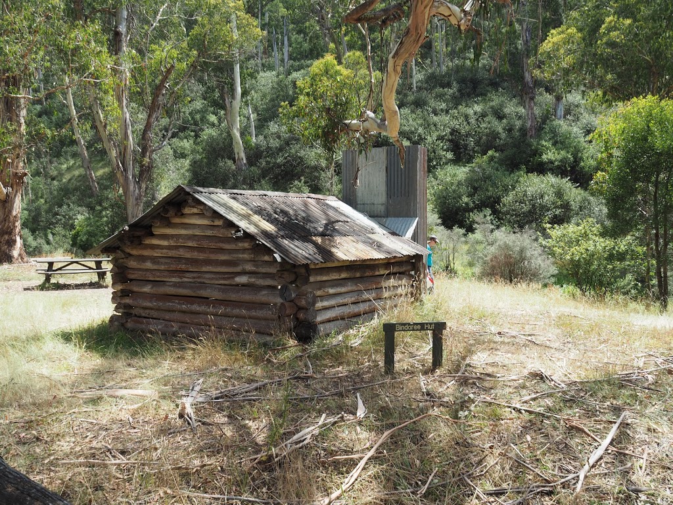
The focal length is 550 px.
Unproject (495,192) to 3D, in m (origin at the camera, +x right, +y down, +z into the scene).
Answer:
(7.72, -2.88, 26.73)

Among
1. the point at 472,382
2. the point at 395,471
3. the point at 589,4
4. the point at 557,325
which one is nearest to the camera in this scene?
the point at 395,471

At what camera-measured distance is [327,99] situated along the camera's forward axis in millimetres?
15258

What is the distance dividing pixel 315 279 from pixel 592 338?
14.8 feet

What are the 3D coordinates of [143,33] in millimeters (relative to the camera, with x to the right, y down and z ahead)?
(-8203, -9321, 23469)

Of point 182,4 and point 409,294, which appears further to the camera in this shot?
point 182,4

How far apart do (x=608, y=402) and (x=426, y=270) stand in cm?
665

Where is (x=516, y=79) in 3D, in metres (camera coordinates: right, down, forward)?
(12.23, -11.74, 37.56)

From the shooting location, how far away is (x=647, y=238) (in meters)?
14.7

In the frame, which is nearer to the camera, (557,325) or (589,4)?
(557,325)

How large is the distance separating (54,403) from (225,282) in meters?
3.36

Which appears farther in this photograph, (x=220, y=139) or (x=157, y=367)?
(x=220, y=139)

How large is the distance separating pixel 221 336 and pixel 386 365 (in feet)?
10.2

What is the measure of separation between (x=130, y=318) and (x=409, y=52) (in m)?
6.80

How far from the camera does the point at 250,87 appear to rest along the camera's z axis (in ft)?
128

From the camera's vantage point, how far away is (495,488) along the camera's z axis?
476 centimetres

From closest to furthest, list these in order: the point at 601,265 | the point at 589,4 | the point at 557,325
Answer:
the point at 557,325
the point at 601,265
the point at 589,4

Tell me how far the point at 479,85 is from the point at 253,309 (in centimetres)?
3373

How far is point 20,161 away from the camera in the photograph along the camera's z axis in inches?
858

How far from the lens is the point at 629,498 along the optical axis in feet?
15.2

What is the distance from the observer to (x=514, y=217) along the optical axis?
23875 mm

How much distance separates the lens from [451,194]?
27.6m

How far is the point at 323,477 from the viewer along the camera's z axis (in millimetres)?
4883
